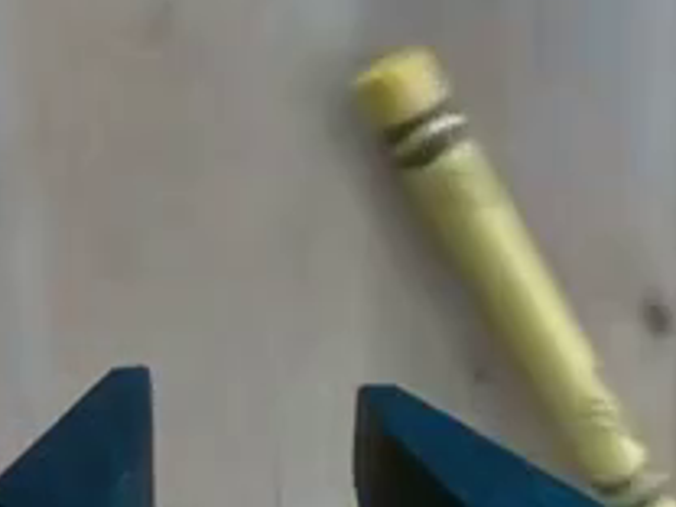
Question: How far does the yellow crayon located at (505,281) lie from the point of view of this shot?
[A] 31.2 cm
[B] 45.0 cm
[C] 21.7 cm
[D] 15.0 cm
Answer: D

Question: Estimate the real-world distance between the yellow crayon located at (505,281) and the spot at pixel (63,251).
[A] 9.4 cm
[B] 14.3 cm
[C] 4.0 cm
[D] 6.1 cm
Answer: D

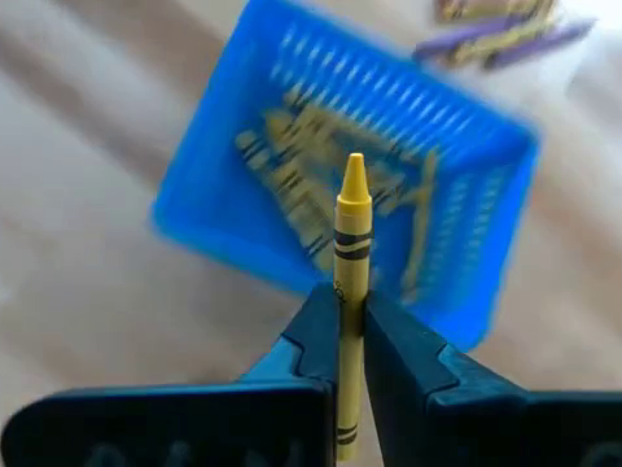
Question: How far does the yellow crayon located at (350,222) lie from the point of view of this shot?
[A] 2.1 cm
[B] 1.0 cm
[C] 4.4 cm
[D] 9.1 cm
Answer: D

Question: Estimate the real-world distance between the spot at pixel (297,88) and the yellow crayon located at (350,222).
[A] 30.6 cm
[B] 15.5 cm
Answer: B

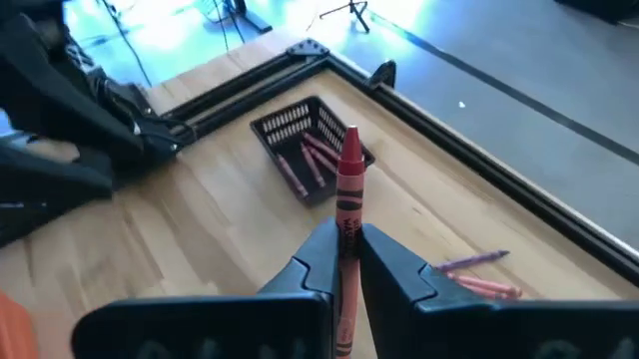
Question: How far does the red crayon located at (348,189) lie from the point of view of this shot?
[A] 9.8 cm
[B] 4.8 cm
Answer: A

Question: Estimate the real-world distance between the spot at pixel (142,122) and the red crayon located at (348,189).
[A] 26.6 cm
[B] 93.0 cm
[C] 49.7 cm
[D] 174.2 cm
Answer: C

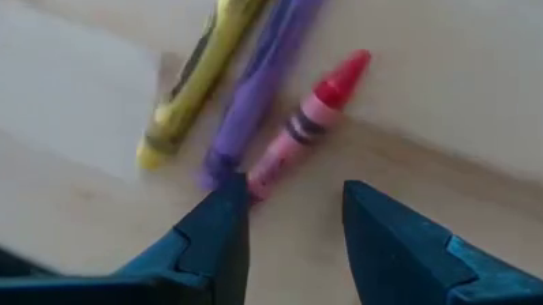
Question: How far does the yellow crayon located at (223,25) lie from the point of view of this shot?
[A] 32.5 cm
[B] 9.7 cm
[C] 5.3 cm
[D] 17.7 cm
Answer: B

Question: Estimate the real-world distance between the purple crayon located at (284,25) and the spot at pixel (21,266).
[A] 13.7 cm
[B] 26.1 cm
[C] 49.7 cm
[D] 94.7 cm
Answer: A

